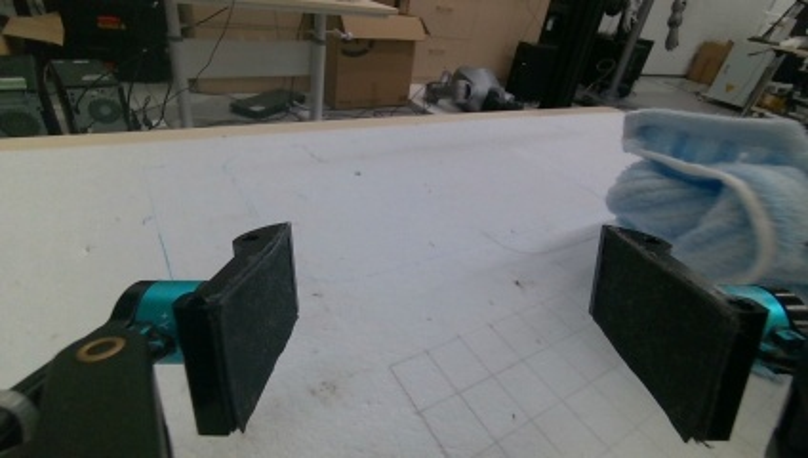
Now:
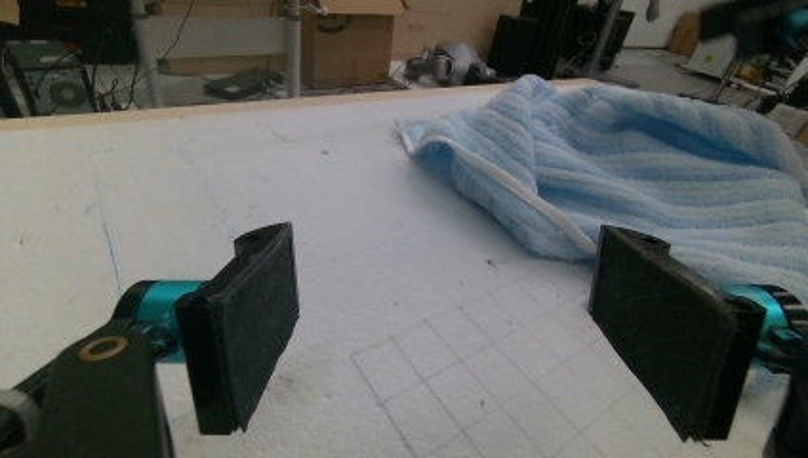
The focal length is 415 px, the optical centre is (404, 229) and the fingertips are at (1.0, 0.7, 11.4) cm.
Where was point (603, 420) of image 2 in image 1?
[630, 438]
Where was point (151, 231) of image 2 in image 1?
[202, 243]
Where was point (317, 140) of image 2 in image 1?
[350, 161]
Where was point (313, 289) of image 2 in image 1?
[352, 302]
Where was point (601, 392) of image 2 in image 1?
[627, 412]
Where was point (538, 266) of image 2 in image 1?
[564, 288]
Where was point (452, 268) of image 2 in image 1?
[482, 287]
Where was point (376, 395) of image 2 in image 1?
[414, 405]
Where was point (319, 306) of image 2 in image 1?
[358, 319]
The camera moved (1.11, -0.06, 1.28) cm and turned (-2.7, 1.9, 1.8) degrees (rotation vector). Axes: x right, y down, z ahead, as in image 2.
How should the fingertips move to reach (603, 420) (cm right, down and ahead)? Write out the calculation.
Same point in image 1: (630, 438)
Lens distortion: small
With the camera's turn undone = (630, 438) rotated by (2.7, -1.9, -1.8) degrees = (614, 404)
Shift in y = 404 - 420 = -16 px
Pixels from centre = 404 - 229 = 175 px
Depth = (focal length * move down - pixels from centre * move ahead) / shift = (415 * (-0.06) - 175 * 1.28) / (-16) = (-24.9 - 224) / (-16) = -248.9 / (-16) = 15.6 cm
Right of the camera = (x - centre x) * depth / focal length = (603 - 404) * 15.6 / 415 = 7.5 cm
Down from the camera = (y - centre y) * depth / focal length = (420 - 229) * 15.6 / 415 = 7.2 cm
From the fingertips = (right, down, depth) - fingertips = (7.5, 7.2, 15.6) - (1.0, 0.7, 11.4) = (6.5, 6.5, 4.2) cm
If I closed now, would that point be between the fingertips? no
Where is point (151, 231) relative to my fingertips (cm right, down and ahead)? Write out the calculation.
Same point in image 1: (202, 243)
Lens distortion: small
With the camera's turn undone = (202, 243) rotated by (2.7, -1.9, -1.8) degrees = (185, 230)
Shift in x = 185 - 151 = 34 px
Pixels from centre = 185 - 404 = -219 px
Depth = (focal length * move right - pixels from centre * move ahead) / shift = (415 * 1.11 - (-219) * 1.28) / 34 = (460.65 - (-280.32)) / 34 = 740.97 / 34 = 21.8 cm
Right of the camera = (x - centre x) * depth / focal length = (151 - 404) * 21.8 / 415 = -13.3 cm
Down from the camera = (y - centre y) * depth / focal length = (231 - 229) * 21.8 / 415 = 0.1 cm
From the fingertips = (right, down, depth) - fingertips = (-13.3, 0.1, 21.8) - (1.0, 0.7, 11.4) = (-14.3, -0.6, 10.4) cm
If I closed now, would that point be between the fingertips? no
